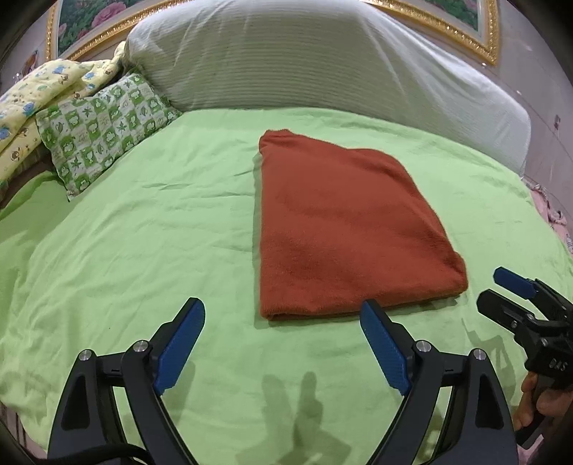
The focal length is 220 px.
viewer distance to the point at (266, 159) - 29 centimetres
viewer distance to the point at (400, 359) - 7 centimetres
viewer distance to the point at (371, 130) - 46 centimetres
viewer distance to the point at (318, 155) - 31 centimetres
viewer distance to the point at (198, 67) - 38 centimetres
